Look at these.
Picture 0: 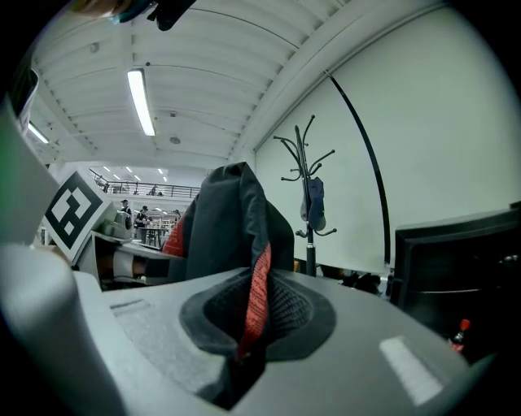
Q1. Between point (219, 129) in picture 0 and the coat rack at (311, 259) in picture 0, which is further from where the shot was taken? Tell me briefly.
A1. Point (219, 129) in picture 0, I'd say.

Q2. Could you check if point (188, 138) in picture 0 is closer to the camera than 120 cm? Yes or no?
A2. no

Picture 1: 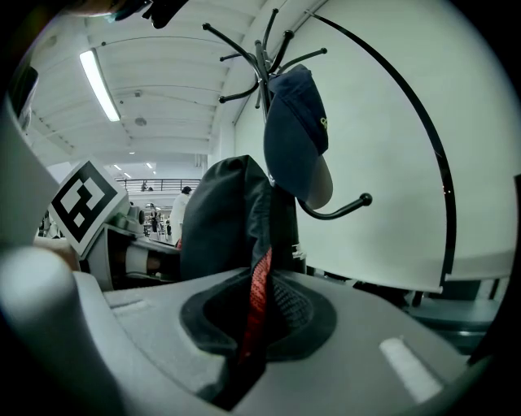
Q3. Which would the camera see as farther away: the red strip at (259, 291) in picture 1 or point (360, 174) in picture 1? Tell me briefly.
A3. My answer is point (360, 174) in picture 1.

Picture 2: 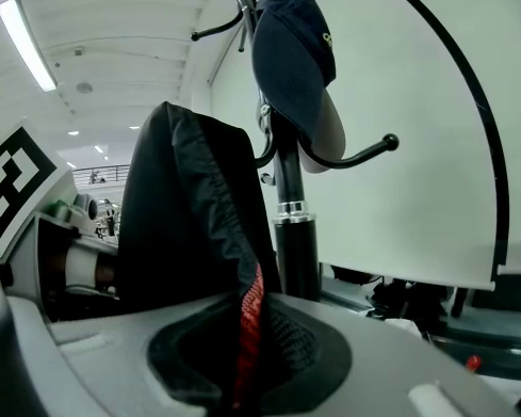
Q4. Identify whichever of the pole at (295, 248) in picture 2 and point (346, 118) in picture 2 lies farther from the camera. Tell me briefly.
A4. Point (346, 118) in picture 2 is more distant.

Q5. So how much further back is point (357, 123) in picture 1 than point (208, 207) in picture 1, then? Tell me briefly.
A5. Point (357, 123) in picture 1 is 24 cm farther back.

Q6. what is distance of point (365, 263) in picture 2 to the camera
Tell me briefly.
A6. The depth is 45 cm.

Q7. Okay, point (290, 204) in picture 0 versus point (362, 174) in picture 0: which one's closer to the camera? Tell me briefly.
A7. Point (362, 174) in picture 0 is nearer.

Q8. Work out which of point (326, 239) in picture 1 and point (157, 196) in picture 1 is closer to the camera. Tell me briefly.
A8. Point (326, 239) in picture 1.

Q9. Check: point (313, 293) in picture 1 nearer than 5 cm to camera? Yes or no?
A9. no

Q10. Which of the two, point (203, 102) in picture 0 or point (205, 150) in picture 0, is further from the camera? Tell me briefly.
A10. The more distant is point (205, 150) in picture 0.

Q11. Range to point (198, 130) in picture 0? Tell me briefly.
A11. 204 cm from the camera.

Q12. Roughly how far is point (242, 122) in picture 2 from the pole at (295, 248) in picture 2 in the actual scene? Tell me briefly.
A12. My estimate is 113 cm.

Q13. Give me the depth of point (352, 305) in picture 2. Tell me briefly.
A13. Approximately 70 cm.

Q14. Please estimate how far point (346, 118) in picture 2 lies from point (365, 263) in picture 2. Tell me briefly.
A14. Roughly 47 cm.

